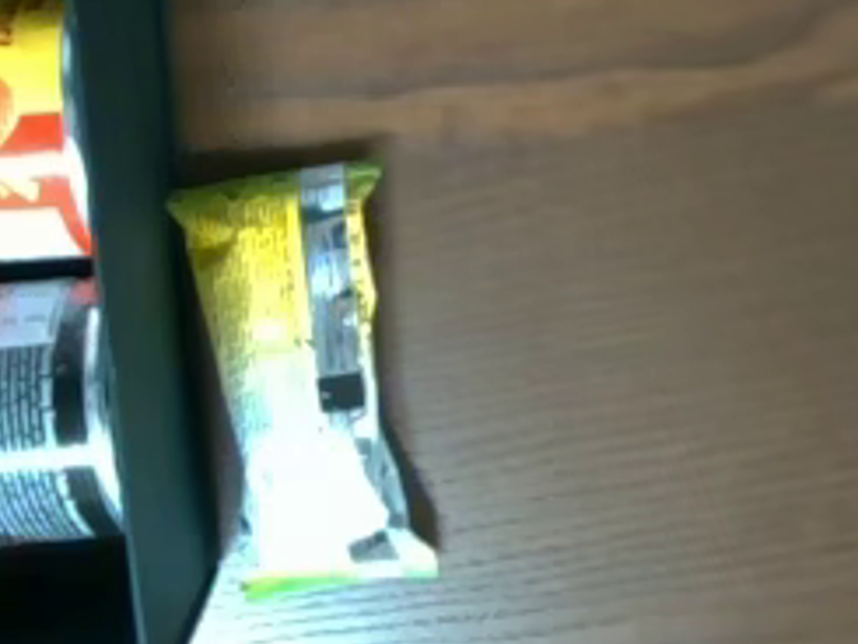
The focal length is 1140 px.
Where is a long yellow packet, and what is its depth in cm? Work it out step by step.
Pixel: (274, 225)
Edges: (273, 177), (334, 582)
Size in the image = √((334 - 273)² + (582 - 177)²) = 410 px
True size ≈ 11.6 cm
Depth = focal length · true size / size in the image = 1140 · 11.6 / 410 = 32.3 cm
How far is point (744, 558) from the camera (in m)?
0.345
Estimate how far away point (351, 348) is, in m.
0.308
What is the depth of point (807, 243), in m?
0.327
